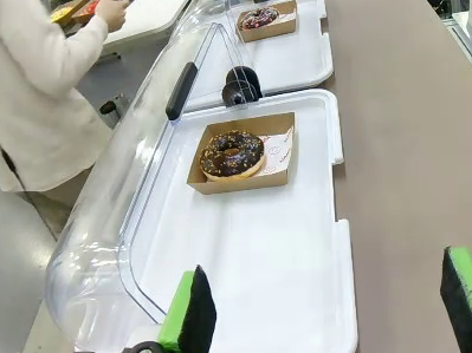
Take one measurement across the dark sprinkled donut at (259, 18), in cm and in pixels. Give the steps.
True size ≈ 8.9 cm
Edges: (240, 22), (278, 13)
Apparent size = √((278 - 240)² + (22 - 13)²) = 39 px
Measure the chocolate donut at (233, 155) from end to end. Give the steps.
True size ≈ 9.1 cm
Edges: (201, 157), (264, 152)
Apparent size = √((264 - 201)² + (157 - 152)²) = 63 px
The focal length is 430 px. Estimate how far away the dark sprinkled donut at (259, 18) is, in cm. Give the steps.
Distance = focal length × true size / apparent size = 430 × 8.9 / 39 = 98.1 cm
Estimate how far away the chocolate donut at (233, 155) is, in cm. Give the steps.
Distance = focal length × true size / apparent size = 430 × 9.1 / 63 = 62.1 cm
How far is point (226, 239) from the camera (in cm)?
50.8
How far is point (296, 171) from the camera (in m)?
0.57
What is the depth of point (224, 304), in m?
0.44
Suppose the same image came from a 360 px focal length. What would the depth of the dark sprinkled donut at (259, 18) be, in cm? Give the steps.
Distance = focal length × true size / apparent size = 360 × 8.9 / 39 = 82.2 cm
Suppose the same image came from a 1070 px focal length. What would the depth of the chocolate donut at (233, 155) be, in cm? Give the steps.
Distance = focal length × true size / apparent size = 1070 × 9.1 / 63 = 154.6 cm
